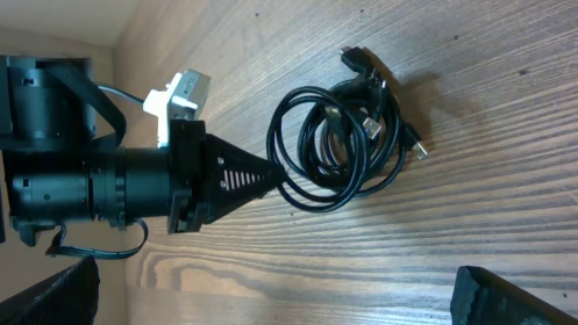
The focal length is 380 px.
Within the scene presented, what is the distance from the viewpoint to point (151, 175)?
27.6 cm

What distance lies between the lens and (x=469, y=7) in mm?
288

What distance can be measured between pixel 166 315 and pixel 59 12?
73.3 cm

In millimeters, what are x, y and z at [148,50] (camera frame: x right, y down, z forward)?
(-312, -249, 818)

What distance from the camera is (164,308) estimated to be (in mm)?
749

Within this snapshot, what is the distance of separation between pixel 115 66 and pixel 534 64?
100.7 cm

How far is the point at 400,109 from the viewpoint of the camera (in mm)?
336

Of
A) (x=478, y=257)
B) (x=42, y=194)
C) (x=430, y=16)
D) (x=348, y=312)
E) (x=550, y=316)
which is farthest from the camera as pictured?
(x=348, y=312)

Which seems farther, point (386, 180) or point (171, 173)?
point (386, 180)

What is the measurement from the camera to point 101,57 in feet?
3.314

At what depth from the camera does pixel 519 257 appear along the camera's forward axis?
0.875ft

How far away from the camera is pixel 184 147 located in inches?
10.88

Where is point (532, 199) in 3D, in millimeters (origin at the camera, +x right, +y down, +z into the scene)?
(166, 25, 260)

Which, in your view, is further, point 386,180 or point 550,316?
point 386,180

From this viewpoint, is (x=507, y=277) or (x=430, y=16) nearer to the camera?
(x=507, y=277)

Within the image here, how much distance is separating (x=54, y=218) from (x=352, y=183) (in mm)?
230

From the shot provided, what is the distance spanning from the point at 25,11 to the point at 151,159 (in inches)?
32.74

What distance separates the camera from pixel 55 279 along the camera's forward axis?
0.079 m

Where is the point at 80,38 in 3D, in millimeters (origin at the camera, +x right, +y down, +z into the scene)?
(-557, -332, 977)

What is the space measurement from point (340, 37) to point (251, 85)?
163mm

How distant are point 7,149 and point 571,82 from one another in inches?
14.56

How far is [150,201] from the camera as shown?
0.279 metres

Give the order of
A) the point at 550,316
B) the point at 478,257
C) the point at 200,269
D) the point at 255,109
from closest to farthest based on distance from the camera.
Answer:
the point at 550,316
the point at 478,257
the point at 255,109
the point at 200,269
